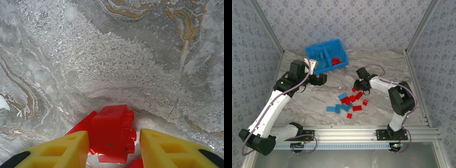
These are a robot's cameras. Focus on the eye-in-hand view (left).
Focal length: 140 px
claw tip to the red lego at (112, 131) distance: 0.008 meters
